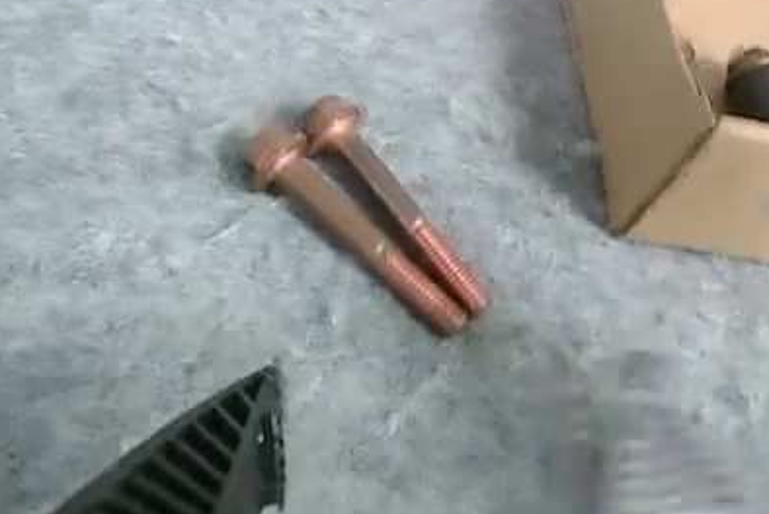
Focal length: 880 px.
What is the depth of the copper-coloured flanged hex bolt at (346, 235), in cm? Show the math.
True size ≈ 6.8 cm
Edges: (255, 135), (422, 318)
Apparent size = sqrt((422 - 255)^2 + (318 - 135)^2) = 248 px
Distance = focal length * true size / apparent size = 880 * 6.8 / 248 = 24.1 cm
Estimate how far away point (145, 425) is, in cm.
20.3
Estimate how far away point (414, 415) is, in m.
0.221
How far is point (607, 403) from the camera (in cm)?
23.7
